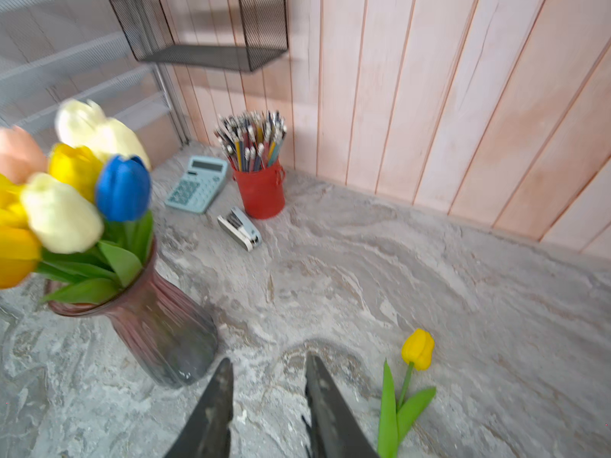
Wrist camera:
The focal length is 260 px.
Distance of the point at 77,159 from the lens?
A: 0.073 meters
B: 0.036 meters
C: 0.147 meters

C: 0.147 meters

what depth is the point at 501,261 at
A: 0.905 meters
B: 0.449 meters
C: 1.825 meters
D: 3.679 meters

B: 0.449 meters

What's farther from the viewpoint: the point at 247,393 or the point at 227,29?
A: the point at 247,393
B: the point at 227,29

B: the point at 227,29

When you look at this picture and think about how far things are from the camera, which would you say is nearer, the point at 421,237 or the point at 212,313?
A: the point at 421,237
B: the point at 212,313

B: the point at 212,313

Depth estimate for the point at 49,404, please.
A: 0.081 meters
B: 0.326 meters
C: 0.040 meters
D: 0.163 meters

B: 0.326 meters

